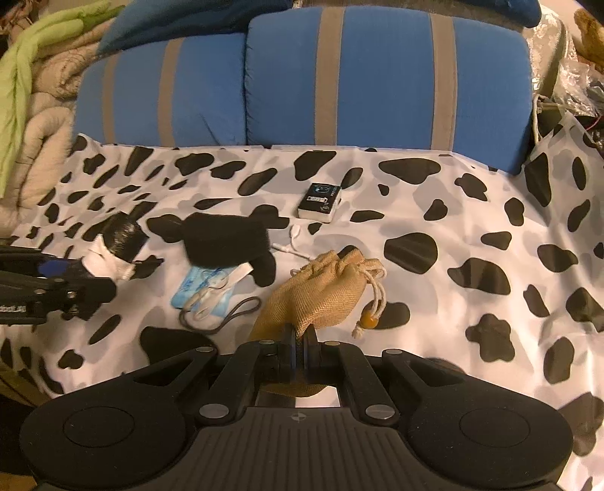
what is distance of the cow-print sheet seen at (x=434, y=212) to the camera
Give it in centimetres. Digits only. 36.8
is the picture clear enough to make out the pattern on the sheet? yes, it's bright and clear enough to see the dark spots on the white sheet.
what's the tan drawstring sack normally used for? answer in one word storage
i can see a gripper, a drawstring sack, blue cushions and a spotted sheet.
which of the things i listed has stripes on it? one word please cushions
